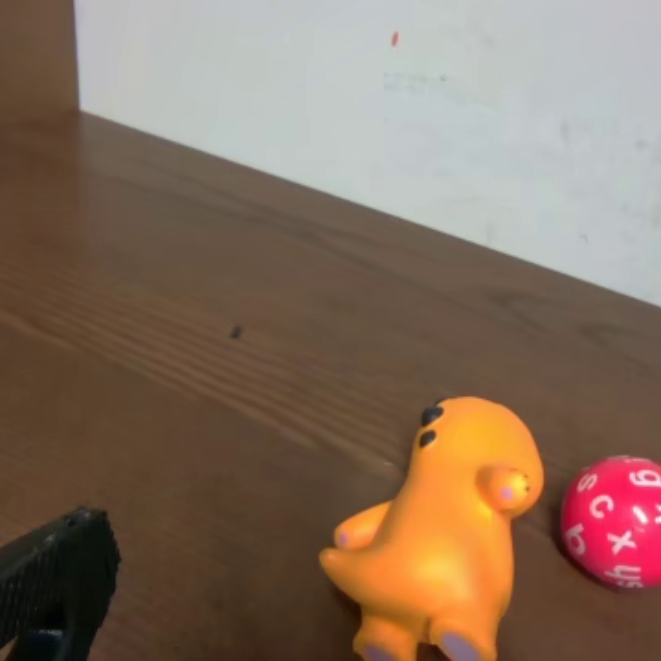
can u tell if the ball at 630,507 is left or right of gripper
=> right
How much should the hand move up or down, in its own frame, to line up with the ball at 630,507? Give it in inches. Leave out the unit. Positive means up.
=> -5
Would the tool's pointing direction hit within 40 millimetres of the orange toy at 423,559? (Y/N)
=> N
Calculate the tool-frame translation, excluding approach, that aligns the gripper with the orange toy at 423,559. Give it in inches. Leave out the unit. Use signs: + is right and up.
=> [1, -4]
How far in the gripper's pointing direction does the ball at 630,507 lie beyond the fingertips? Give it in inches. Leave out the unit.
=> 6
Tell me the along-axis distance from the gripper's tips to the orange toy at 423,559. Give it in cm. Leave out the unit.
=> 9
